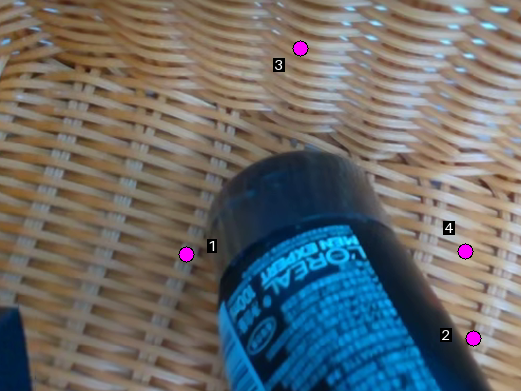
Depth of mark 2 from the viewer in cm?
18.6
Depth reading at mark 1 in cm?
19.2
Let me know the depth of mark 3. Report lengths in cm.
17.0
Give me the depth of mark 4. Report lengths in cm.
19.1
